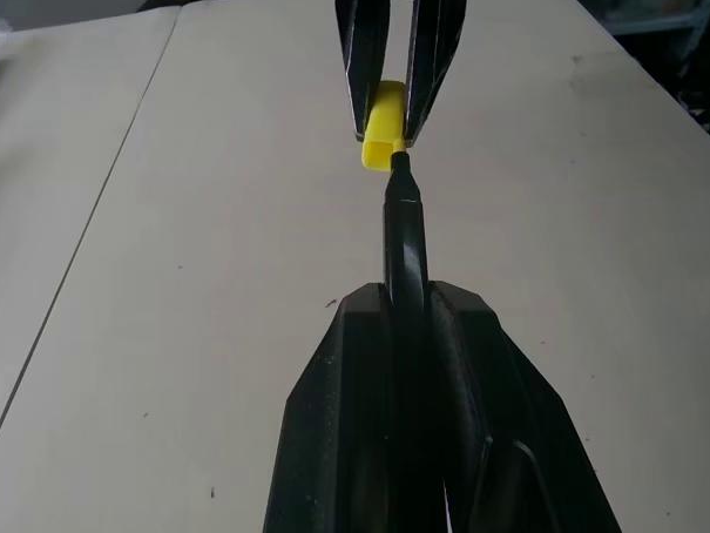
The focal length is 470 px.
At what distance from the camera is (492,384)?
0.063 meters

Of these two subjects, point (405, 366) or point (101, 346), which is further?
point (101, 346)

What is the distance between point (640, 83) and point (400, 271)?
0.302 m

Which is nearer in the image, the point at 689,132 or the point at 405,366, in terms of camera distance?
the point at 405,366

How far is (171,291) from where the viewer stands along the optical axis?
0.794 ft

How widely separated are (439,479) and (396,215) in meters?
0.054

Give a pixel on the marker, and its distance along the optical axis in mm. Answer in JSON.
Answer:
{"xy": [404, 231], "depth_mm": 99}

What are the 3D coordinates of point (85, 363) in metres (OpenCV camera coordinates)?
(-0.129, 0.047, 0.222)

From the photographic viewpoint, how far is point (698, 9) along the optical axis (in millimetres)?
953

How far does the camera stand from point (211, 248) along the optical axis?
25.7cm

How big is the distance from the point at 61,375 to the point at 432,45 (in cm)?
21.8

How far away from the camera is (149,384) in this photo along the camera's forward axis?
209 mm

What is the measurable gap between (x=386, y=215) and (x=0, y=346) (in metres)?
0.233

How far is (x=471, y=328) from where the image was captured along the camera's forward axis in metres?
0.071

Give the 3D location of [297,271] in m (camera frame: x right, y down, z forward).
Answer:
(-0.029, 0.003, 0.235)

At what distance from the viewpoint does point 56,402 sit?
211 millimetres

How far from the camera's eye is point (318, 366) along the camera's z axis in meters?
0.070

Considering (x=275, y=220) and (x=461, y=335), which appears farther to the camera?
(x=275, y=220)
